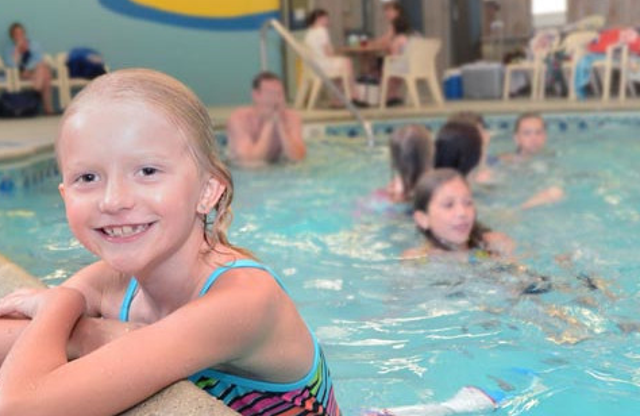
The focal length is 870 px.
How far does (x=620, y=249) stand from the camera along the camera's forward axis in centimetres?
354

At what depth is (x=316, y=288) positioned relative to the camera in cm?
331

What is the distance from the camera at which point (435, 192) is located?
3221mm

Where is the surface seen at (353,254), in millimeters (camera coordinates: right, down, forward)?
(145, 201, 3784)

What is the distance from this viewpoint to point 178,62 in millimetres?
13070

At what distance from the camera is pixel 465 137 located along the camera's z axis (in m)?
4.24

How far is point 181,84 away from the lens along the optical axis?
1301mm

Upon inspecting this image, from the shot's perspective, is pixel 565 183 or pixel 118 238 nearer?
pixel 118 238

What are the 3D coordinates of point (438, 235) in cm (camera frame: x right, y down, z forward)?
(45, 10, 327)

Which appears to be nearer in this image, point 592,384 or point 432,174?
point 592,384

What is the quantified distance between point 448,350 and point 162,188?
149 centimetres

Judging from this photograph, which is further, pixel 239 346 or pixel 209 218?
pixel 209 218

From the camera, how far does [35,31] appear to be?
12.1 metres

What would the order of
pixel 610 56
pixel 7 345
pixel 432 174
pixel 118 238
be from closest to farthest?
pixel 118 238 → pixel 7 345 → pixel 432 174 → pixel 610 56

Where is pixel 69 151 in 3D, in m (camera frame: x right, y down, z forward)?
(-0.33, -0.07, 1.18)

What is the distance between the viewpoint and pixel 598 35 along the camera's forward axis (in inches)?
415

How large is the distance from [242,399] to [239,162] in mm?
5195

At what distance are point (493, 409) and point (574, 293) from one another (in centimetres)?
92

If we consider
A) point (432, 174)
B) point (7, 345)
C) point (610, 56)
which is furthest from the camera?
point (610, 56)

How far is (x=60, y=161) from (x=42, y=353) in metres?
0.25

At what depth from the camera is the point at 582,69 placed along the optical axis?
10.5m

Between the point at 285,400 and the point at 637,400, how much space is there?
3.28 feet

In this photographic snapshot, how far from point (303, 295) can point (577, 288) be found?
0.99m
